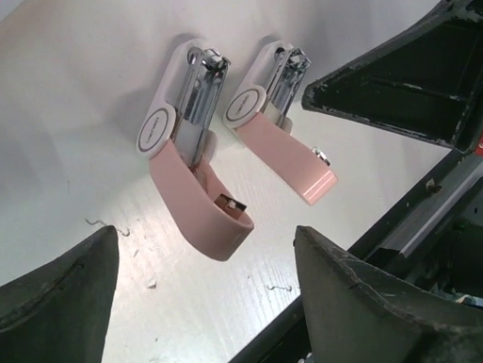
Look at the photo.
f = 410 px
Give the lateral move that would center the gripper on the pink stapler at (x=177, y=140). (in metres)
0.012 m left.
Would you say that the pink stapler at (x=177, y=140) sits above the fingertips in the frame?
Yes.
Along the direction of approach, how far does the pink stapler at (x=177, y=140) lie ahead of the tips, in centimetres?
Approximately 4.4 cm.
